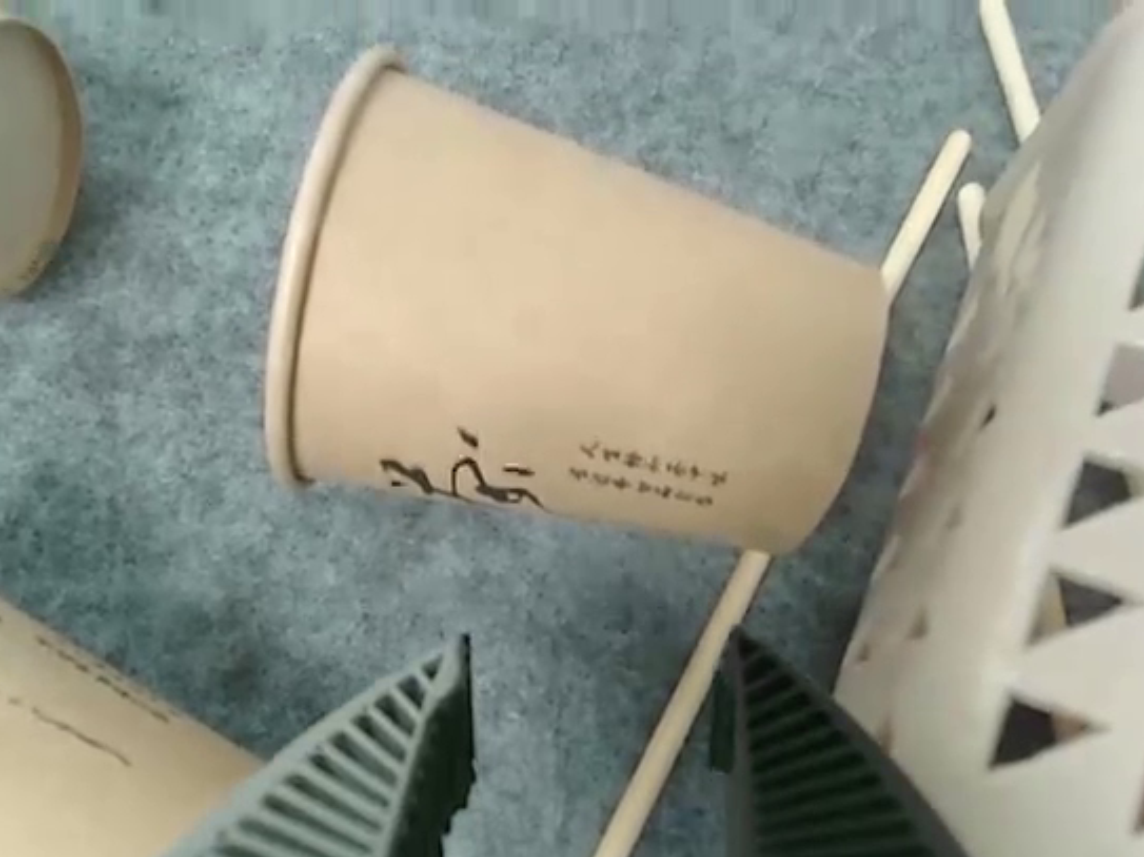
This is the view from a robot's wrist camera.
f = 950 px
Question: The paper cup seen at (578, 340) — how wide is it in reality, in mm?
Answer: Something like 56 millimeters.

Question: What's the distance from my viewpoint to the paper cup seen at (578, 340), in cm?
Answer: Approximately 13.6 centimeters.

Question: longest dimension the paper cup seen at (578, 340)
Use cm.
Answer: Roughly 8.6 centimeters at its longest.

